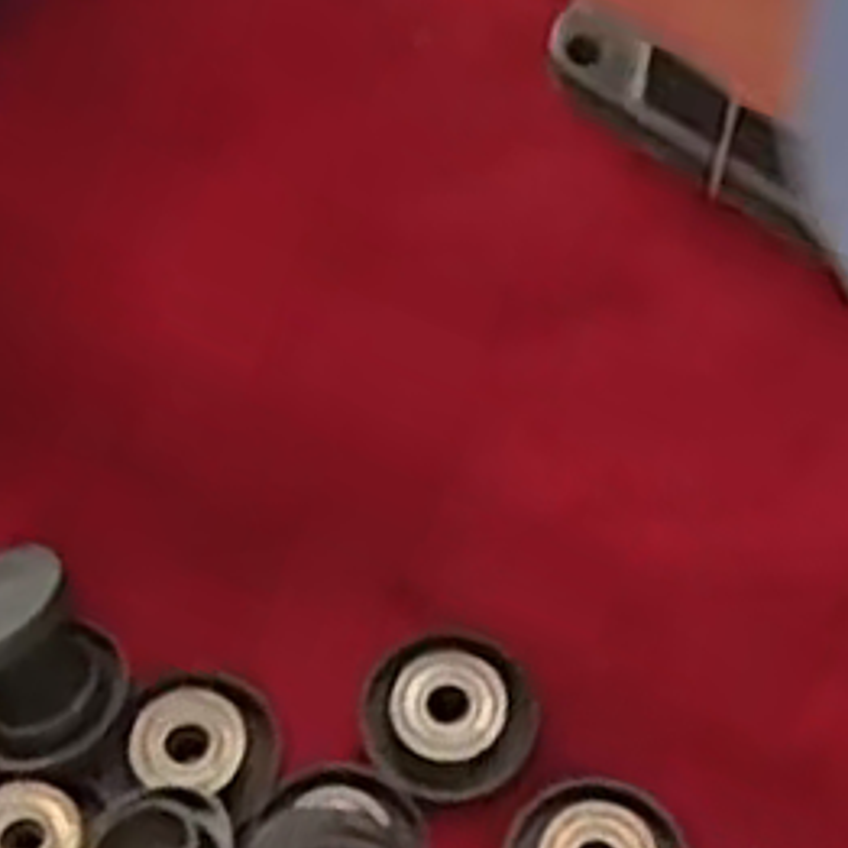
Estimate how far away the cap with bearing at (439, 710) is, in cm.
38.0
